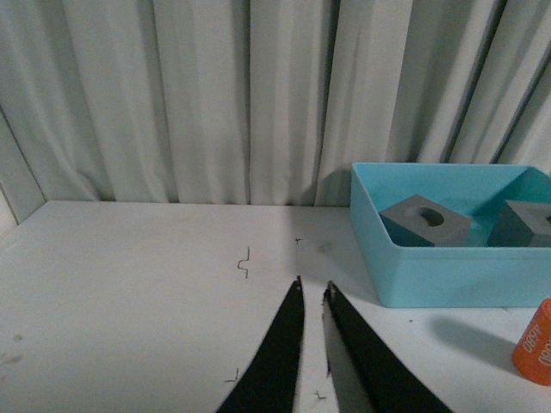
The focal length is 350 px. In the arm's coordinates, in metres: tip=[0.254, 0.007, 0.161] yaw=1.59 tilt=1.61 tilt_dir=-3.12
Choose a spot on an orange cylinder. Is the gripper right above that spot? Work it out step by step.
Orange cylinder: at (532, 350)
Where the gripper would land: below the image
Error right in the image ~ 0.263 m
Error up in the image ~ 0.162 m
Image right, in the arm's axes = (cos(yaw), sin(yaw)) = (cos(1.59), sin(1.59)) = (-0.019, 1.000)
Image up, in the arm's axes = (-sin(yaw), cos(yaw)) = (-1.000, -0.019)
Move = error right * image right + error up * image up = 0.263 * (-0.019, 1.000) + 0.162 * (-1.000, -0.019) = (-0.167, 0.260) m
Goal = tip + move = (0.254, 0.007) + (-0.167, 0.260) = (0.087, 0.267) m
Distance to move = sqrt((-0.167)**2 + 0.260**2) = 0.309 m
Lined up (within 0.02 m)? 0.309 >= 0.02, so no
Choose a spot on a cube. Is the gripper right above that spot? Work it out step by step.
Cube: at (416, 221)
Where the gripper would land: below the image
Error right in the image ~ 0.185 m
Error up in the image ~ 0.318 m
Image right, in the arm's axes = (cos(yaw), sin(yaw)) = (cos(1.59), sin(1.59)) = (-0.019, 1.000)
Image up, in the arm's axes = (-sin(yaw), cos(yaw)) = (-1.000, -0.019)
Move = error right * image right + error up * image up = 0.185 * (-0.019, 1.000) + 0.318 * (-1.000, -0.019) = (-0.322, 0.179) m
Goal = tip + move = (0.254, 0.007) + (-0.322, 0.179) = (-0.068, 0.186) m
Distance to move = sqrt((-0.322)**2 + 0.179**2) = 0.368 m
Lined up (within 0.02 m)? 0.368 >= 0.02, so no
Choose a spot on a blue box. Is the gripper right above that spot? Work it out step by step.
Blue box: at (475, 274)
Where the gripper would land: below the image
Error right in the image ~ 0.234 m
Error up in the image ~ 0.239 m
Image right, in the arm's axes = (cos(yaw), sin(yaw)) = (cos(1.59), sin(1.59)) = (-0.019, 1.000)
Image up, in the arm's axes = (-sin(yaw), cos(yaw)) = (-1.000, -0.019)
Move = error right * image right + error up * image up = 0.234 * (-0.019, 1.000) + 0.239 * (-1.000, -0.019) = (-0.243, 0.229) m
Goal = tip + move = (0.254, 0.007) + (-0.243, 0.229) = (0.011, 0.236) m
Distance to move = sqrt((-0.243)**2 + 0.229**2) = 0.334 m
Lined up (within 0.02 m)? 0.334 >= 0.02, so no
